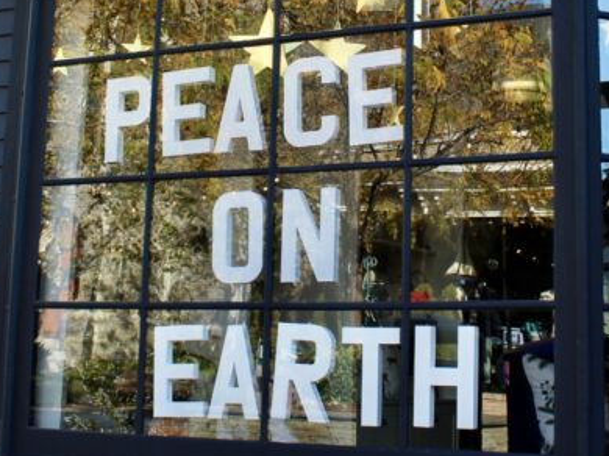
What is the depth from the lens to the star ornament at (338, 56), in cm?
586.7
